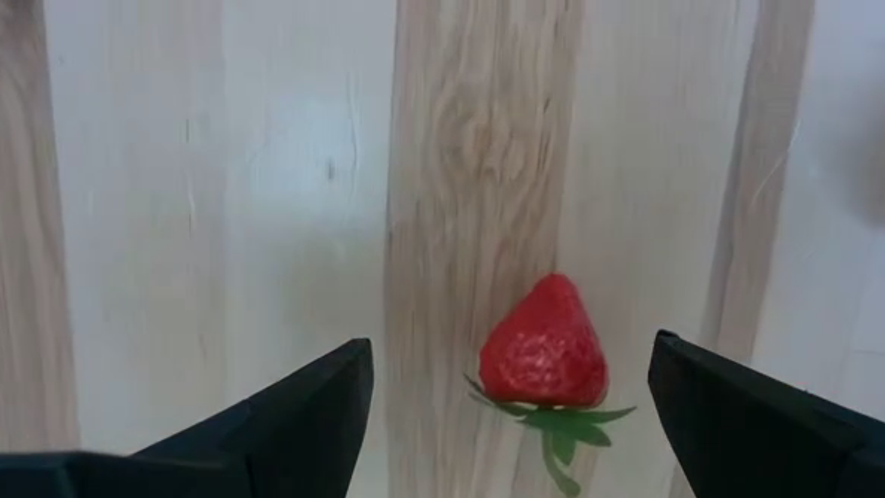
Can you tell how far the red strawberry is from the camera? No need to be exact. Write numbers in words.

Eleven centimetres

